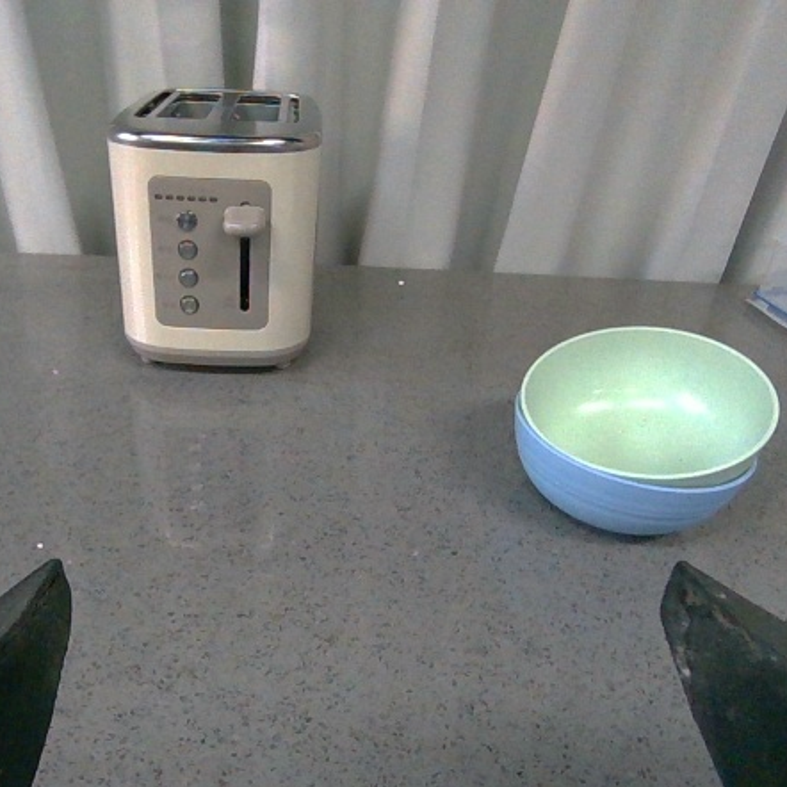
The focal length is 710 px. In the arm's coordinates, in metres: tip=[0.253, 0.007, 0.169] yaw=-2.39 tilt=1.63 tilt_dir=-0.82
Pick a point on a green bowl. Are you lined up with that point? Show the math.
Green bowl: pixel (652, 405)
Spot straight below the gripper: below the picture
Error right in the picture: about 0.227 m
Error up in the picture: about 0.335 m
Picture right, in the arm's axes = (cos(yaw), sin(yaw)) = (cos(-2.39), sin(-2.39)) = (-0.731, -0.683)
Picture up, in the arm's axes = (-sin(yaw), cos(yaw)) = (0.683, -0.731)
Move = error right * picture right + error up * picture up = 0.227 * (-0.731, -0.683) + 0.335 * (0.683, -0.731) = (0.063, -0.400) m
Target = tip + move = (0.253, 0.007) + (0.063, -0.400) = (0.316, -0.393) m
Distance to move = sqrt(0.063^2 + (-0.400)^2) = 0.405 m
Lined up (within 0.02 m)? 0.405 >= 0.02, so no
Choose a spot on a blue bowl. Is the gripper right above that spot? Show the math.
Blue bowl: pixel (620, 506)
Spot straight below the gripper: below the picture
Error right in the picture: about 0.168 m
Error up in the picture: about 0.235 m
Picture right, in the arm's axes = (cos(yaw), sin(yaw)) = (cos(-2.39), sin(-2.39)) = (-0.731, -0.683)
Picture up, in the arm's axes = (-sin(yaw), cos(yaw)) = (0.683, -0.731)
Move = error right * picture right + error up * picture up = 0.168 * (-0.731, -0.683) + 0.235 * (0.683, -0.731) = (0.038, -0.287) m
Target = tip + move = (0.253, 0.007) + (0.038, -0.287) = (0.291, -0.280) m
Distance to move = sqrt(0.038^2 + (-0.287)^2) = 0.290 m
Lined up (within 0.02 m)? 0.290 >= 0.02, so no
